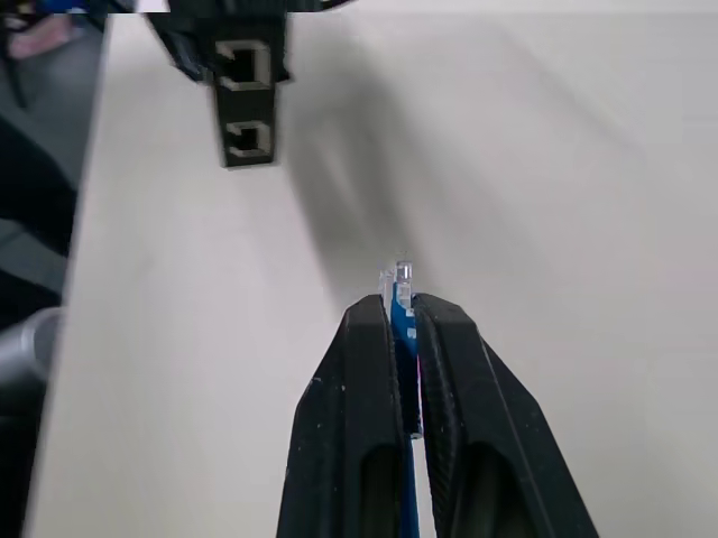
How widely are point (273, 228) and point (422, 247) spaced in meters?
0.068

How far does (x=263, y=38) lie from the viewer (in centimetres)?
13.1

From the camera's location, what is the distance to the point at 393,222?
0.650 ft

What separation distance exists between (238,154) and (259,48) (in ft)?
0.171

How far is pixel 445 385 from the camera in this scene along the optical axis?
65mm

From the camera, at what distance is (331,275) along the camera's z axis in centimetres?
18.7

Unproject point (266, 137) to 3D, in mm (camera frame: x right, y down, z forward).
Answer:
(-33, -51, 171)

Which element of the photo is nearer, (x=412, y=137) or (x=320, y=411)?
(x=320, y=411)

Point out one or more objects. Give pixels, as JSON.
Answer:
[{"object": "cable", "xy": [402, 337]}]

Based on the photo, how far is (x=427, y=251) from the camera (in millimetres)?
188

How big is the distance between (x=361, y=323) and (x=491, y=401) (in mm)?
25

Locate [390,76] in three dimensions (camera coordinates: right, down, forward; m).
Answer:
(0.021, -0.108, 0.248)

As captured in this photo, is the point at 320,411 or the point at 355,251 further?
the point at 355,251

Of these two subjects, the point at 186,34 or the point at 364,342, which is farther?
the point at 186,34

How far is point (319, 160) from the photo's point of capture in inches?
8.75

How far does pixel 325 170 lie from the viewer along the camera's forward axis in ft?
0.716

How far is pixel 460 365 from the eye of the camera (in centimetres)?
6.7
